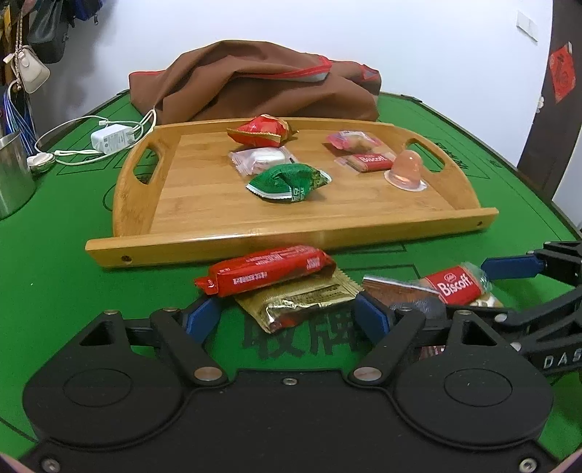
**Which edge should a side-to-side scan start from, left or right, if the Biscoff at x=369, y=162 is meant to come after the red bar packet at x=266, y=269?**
Left

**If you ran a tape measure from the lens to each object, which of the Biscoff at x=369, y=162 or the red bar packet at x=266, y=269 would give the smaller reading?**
The red bar packet

